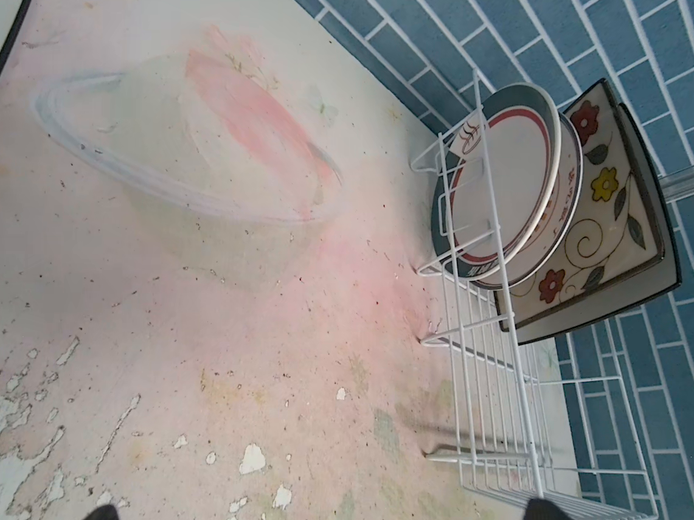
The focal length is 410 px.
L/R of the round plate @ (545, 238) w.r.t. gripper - Right.
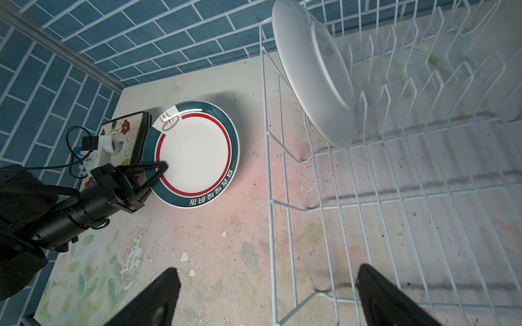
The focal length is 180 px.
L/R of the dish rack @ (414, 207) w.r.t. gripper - Right.
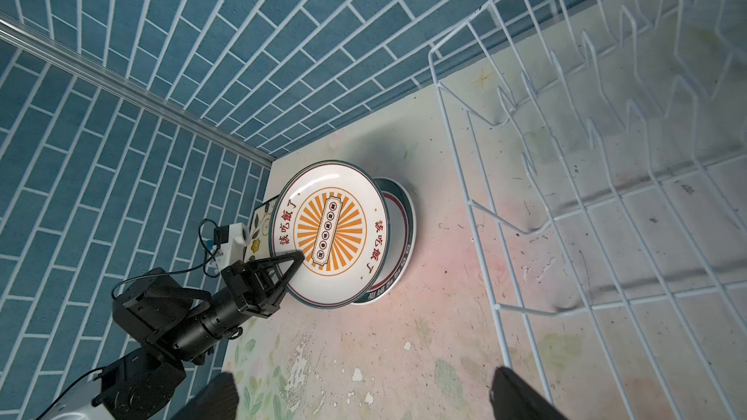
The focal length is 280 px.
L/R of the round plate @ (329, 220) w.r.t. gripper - Left.
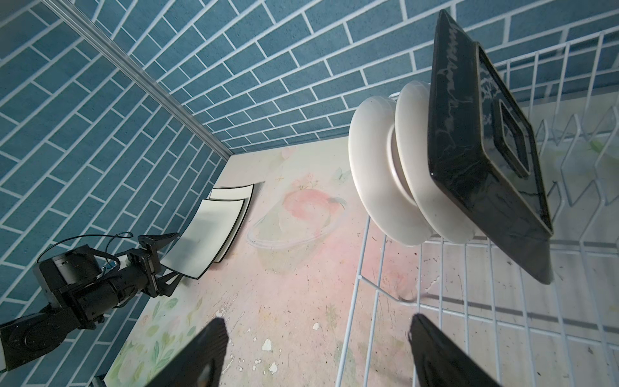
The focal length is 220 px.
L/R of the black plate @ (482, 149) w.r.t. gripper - Right.
